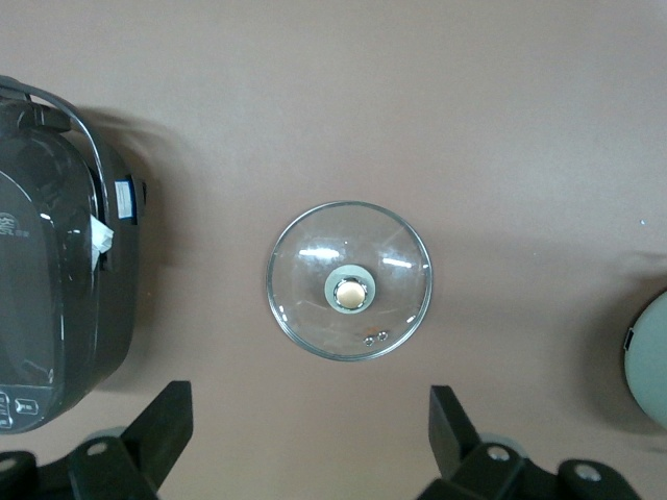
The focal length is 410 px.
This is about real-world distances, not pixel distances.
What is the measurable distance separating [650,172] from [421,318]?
38.4 cm

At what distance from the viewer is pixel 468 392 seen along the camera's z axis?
0.622 metres

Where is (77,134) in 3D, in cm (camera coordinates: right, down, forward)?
(-29.7, -13.7, 45.9)

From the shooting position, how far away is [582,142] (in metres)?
0.561

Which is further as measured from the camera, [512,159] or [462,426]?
[512,159]

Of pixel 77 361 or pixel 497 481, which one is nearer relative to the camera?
pixel 497 481

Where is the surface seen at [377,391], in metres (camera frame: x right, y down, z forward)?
(0.063, 0.211, 0.623)

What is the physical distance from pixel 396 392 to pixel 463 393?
0.103 metres

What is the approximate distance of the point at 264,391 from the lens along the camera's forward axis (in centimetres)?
62.4

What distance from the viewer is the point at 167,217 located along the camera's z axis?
58.0 cm

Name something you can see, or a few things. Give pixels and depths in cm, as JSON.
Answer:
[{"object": "lid", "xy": [348, 280], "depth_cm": 54.2}]

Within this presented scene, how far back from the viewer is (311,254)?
58.7 centimetres

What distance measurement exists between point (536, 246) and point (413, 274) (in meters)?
0.183

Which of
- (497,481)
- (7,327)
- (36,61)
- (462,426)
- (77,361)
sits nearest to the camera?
(497,481)

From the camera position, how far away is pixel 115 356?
0.527m

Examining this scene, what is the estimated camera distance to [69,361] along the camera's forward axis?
1.419 ft

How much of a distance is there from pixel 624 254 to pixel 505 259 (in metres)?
0.175

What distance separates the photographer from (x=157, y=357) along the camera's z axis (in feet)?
2.019
